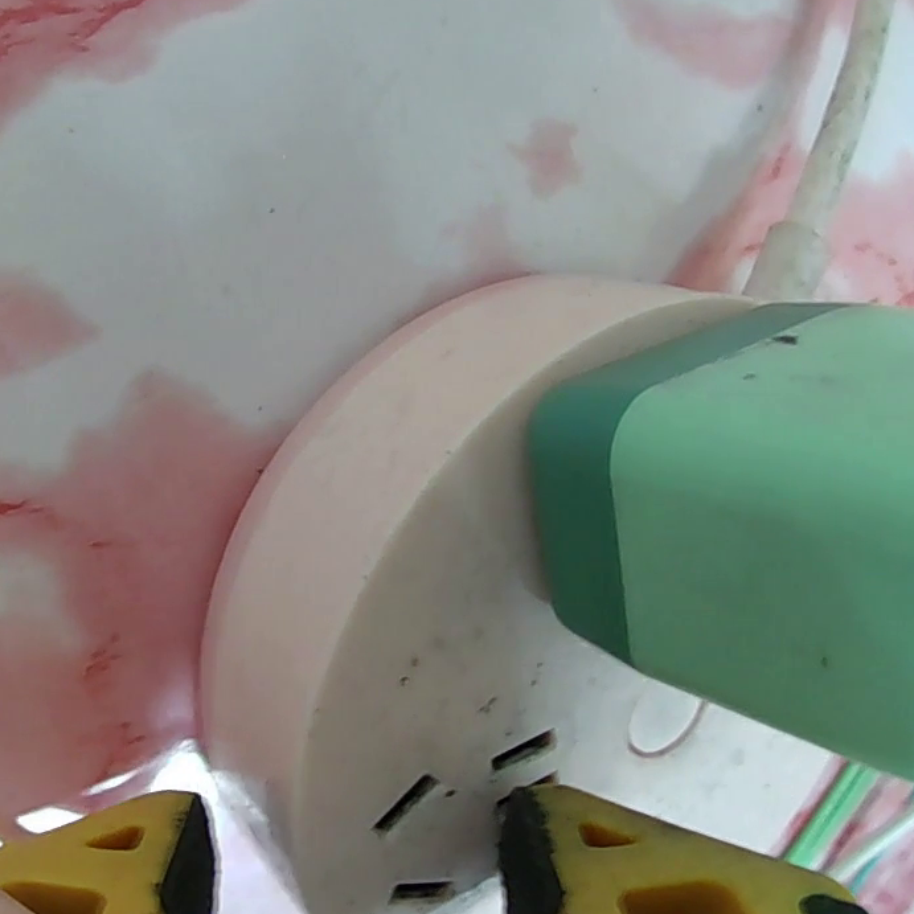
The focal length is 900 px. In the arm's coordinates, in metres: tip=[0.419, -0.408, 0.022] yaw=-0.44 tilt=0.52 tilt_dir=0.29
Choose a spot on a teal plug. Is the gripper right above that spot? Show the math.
Teal plug: pixel (816, 516)
Where the gripper would land: (305, 798)
Offset right in the picture ≈ 0.016 m
Offset up in the picture ≈ 0.043 m
Picture right, in the arm's axes = (cos(yaw), sin(yaw)) = (cos(-0.44), sin(-0.44)) = (0.905, -0.426)
Picture up, in the arm's axes = (-sin(yaw), cos(yaw)) = (0.426, 0.905)
Move = offset right × picture right + offset up × picture up = 0.016 × (0.905, -0.426) + 0.043 × (0.426, 0.905) = (0.033, 0.032) m
New position = tip + move = (0.419, -0.408) + (0.033, 0.032) = (0.452, -0.376) m
Distance to move = √(0.033² + 0.032²) = 0.046 m
Lined up (within 0.02 m)? 0.046 ≥ 0.02, so no
